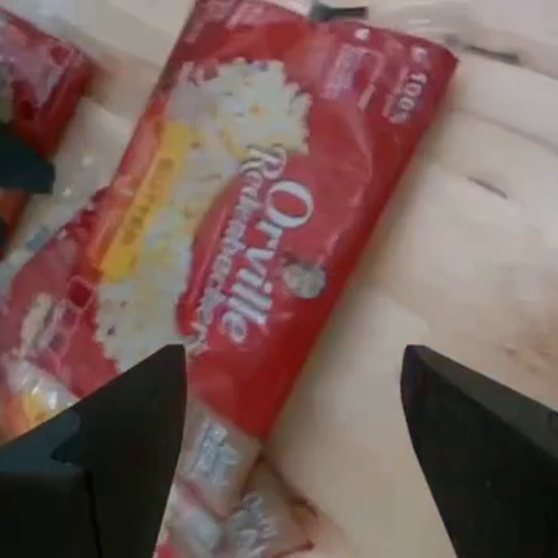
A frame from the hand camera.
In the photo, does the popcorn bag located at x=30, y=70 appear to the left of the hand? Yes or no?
Yes.
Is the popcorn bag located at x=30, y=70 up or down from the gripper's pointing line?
Up.
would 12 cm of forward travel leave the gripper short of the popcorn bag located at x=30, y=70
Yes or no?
Yes.
